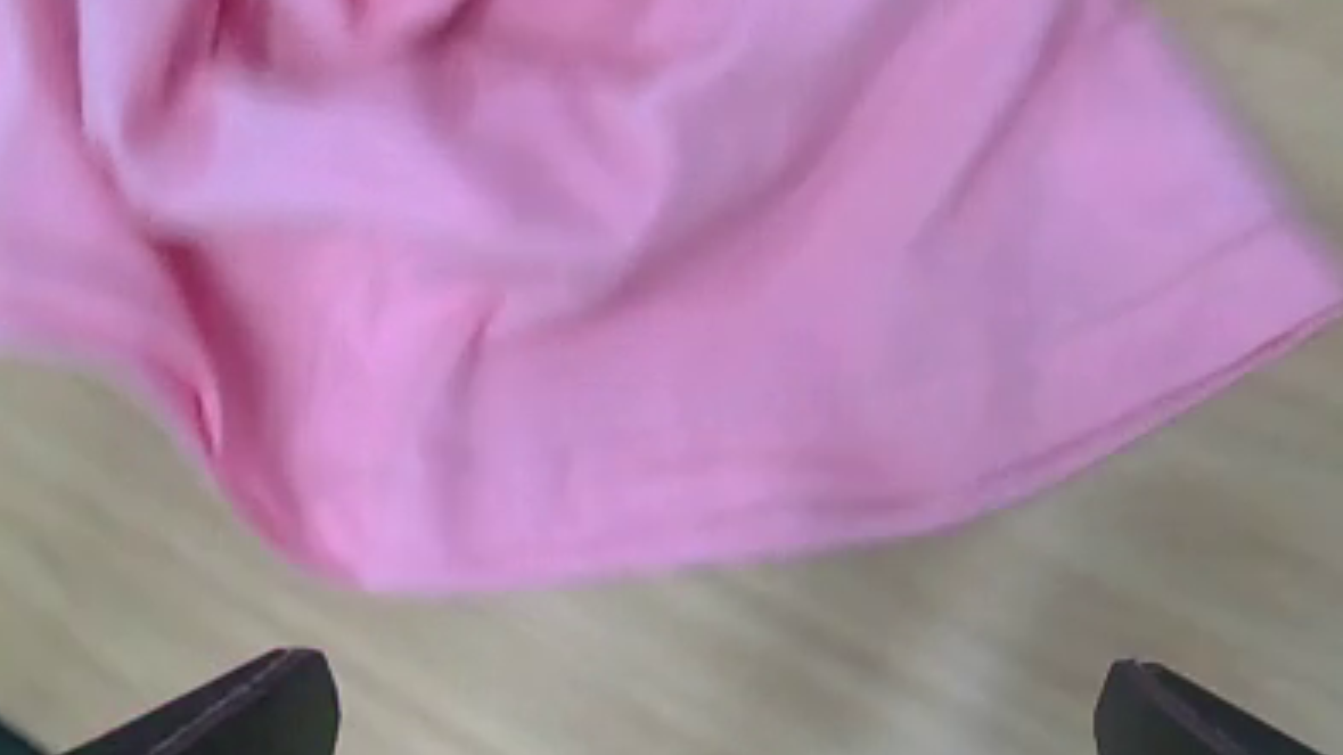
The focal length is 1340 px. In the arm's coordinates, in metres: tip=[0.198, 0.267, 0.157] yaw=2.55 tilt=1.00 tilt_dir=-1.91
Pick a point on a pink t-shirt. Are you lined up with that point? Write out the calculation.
Pink t-shirt: at (592, 145)
Spot straight below the gripper: (958, 670)
Offset right in the picture ≈ -0.064 m
Offset up in the picture ≈ 0.105 m
Picture right, in the arm's axes = (cos(yaw), sin(yaw)) = (cos(2.55), sin(2.55)) = (-0.830, 0.558)
Picture up, in the arm's axes = (-sin(yaw), cos(yaw)) = (-0.558, -0.830)
Move = offset right × picture right + offset up × picture up = -0.064 × (-0.830, 0.558) + 0.105 × (-0.558, -0.830) = (-0.005, -0.123) m
New position = tip + move = (0.198, 0.267) + (-0.005, -0.123) = (0.193, 0.144) m
Length of the move = √((-0.005)² + (-0.123)²) = 0.123 m
Lined up (within 0.02 m)? 0.123 ≥ 0.02, so no
